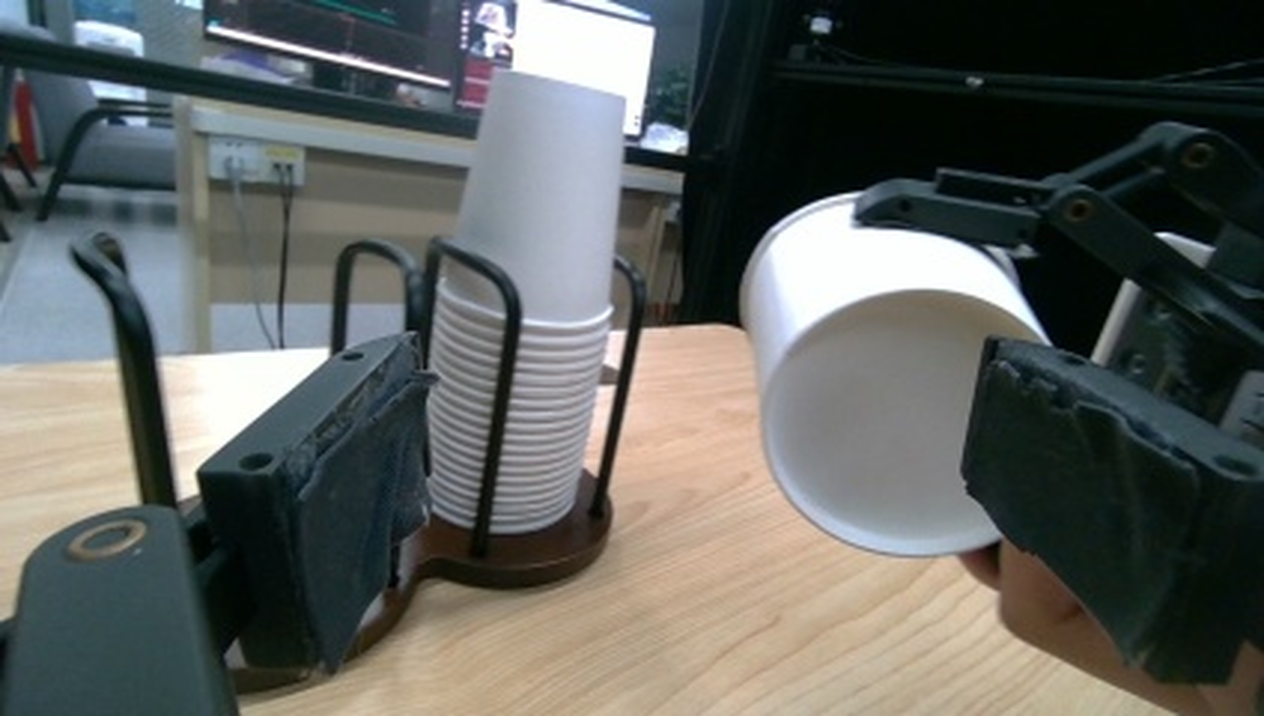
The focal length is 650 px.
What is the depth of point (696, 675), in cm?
24.2
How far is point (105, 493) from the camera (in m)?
0.274
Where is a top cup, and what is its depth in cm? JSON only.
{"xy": [538, 219], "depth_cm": 24.2}
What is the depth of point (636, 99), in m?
2.065
